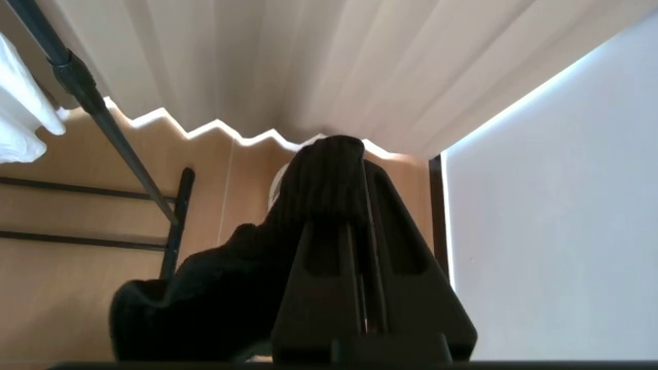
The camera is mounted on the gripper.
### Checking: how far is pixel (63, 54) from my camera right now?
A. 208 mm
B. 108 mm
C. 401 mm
C.

